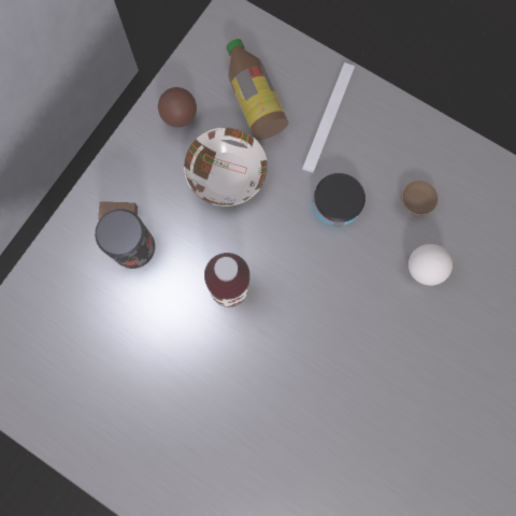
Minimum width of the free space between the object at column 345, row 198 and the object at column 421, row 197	0.064 meters
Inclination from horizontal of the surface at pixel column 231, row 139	48°
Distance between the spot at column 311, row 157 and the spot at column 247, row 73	0.176 meters
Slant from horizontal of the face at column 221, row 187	1°
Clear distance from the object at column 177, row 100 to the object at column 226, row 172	0.036 meters
